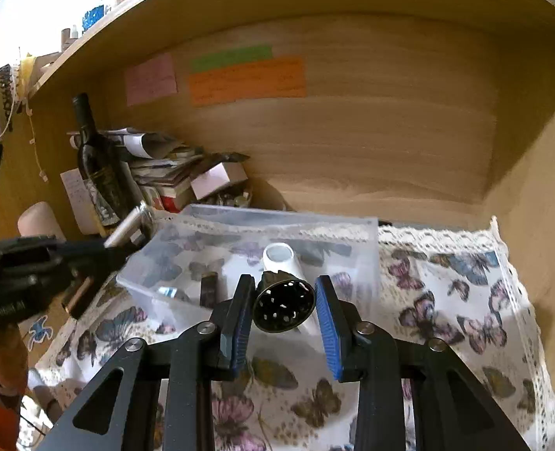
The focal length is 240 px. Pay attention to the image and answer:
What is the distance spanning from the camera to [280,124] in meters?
0.361

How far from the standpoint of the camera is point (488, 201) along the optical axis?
0.278m

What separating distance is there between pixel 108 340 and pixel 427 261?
0.432m

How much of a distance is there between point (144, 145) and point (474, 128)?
516 millimetres

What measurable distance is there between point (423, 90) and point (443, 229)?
0.208 metres

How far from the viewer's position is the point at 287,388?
18.0cm

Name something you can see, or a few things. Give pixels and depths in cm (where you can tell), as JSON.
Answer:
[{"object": "dark bottle", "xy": [95, 164], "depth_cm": 28.1}, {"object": "butterfly-print cloth", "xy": [445, 297], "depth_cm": 22.8}, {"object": "round perforated metal cap", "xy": [283, 307], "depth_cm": 11.4}, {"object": "clear bin", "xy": [251, 247]}]

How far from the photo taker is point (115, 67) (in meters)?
0.346

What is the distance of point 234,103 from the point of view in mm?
359

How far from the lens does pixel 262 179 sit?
0.426 metres

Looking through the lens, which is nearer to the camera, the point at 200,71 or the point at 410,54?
the point at 410,54

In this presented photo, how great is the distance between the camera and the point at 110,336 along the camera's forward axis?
227 mm

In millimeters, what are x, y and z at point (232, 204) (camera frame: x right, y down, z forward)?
(-71, -33, 377)

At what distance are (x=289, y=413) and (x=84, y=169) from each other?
0.415 m

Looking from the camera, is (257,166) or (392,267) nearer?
(392,267)

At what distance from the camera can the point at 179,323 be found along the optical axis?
221 mm

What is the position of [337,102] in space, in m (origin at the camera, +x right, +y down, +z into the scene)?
(0.087, -0.181, 0.315)
